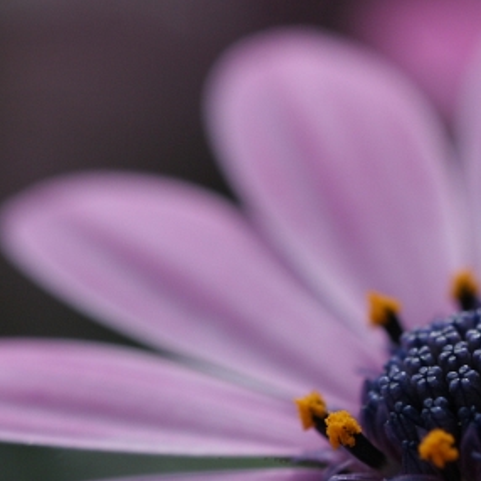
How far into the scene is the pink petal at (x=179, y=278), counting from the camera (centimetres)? ~8.9 cm
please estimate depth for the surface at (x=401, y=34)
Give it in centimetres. ~10.6 cm
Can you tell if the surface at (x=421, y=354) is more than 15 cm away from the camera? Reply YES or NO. NO
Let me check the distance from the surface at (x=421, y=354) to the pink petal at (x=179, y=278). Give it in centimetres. ~1.3 cm
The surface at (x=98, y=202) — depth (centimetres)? ~9.2 cm
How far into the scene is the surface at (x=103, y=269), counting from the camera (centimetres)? ~8.9 cm
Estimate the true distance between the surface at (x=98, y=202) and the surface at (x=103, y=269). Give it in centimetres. ~0.5 cm
